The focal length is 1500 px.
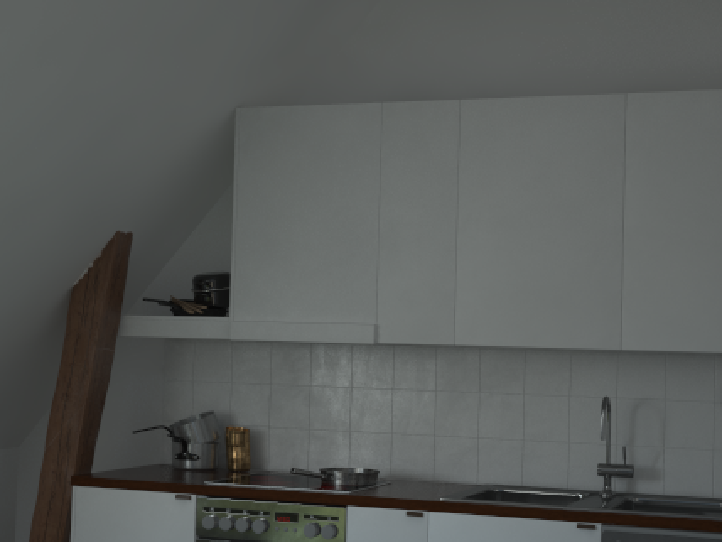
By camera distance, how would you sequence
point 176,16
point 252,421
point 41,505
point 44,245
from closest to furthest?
point 176,16, point 44,245, point 41,505, point 252,421

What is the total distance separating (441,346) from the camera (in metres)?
6.00

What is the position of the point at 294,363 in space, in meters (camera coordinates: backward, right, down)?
(-6.19, -0.28, 0.38)

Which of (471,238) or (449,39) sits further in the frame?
(449,39)

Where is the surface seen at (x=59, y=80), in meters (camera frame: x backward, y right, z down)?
(-4.72, -0.96, -0.61)

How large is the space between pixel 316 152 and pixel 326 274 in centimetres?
47

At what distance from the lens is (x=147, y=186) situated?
5741 mm

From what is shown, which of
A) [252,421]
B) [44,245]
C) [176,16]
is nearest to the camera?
[176,16]

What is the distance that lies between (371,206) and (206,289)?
85 cm

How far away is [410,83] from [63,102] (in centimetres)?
174

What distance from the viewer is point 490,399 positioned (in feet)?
19.4

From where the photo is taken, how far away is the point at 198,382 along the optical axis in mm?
6328

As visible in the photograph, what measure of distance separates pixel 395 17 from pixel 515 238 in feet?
4.00

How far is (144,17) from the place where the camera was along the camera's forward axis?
4.85 metres

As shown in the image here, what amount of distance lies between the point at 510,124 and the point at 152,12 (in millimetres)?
1404

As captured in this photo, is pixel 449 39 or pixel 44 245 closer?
pixel 44 245

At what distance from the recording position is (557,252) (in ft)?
17.7

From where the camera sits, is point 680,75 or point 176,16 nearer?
point 176,16

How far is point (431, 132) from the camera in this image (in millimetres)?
5580

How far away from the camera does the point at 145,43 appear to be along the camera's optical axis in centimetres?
497

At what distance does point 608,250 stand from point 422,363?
102 cm

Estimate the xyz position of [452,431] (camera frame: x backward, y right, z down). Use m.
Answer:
(-5.96, 0.36, 0.63)

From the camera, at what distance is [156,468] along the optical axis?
20.1 feet
